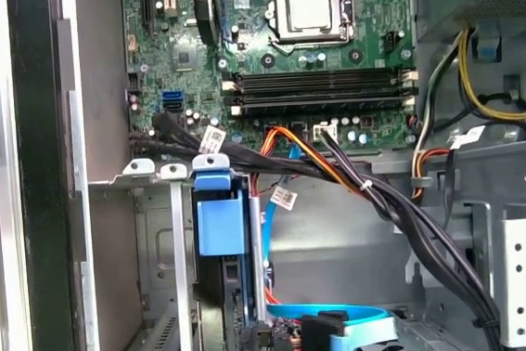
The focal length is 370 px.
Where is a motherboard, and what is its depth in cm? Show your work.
Pixel: (245, 53)
Edges: (126, 62), (414, 62)
Apparent size = 414 - 126 = 288 px
True size: about 24.4 cm
Depth = focal length * true size / apparent size = 370 * 24.4 / 288 = 31.3 cm
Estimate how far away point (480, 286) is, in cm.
20.7
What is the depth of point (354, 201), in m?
0.33
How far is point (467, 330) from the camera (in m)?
0.26
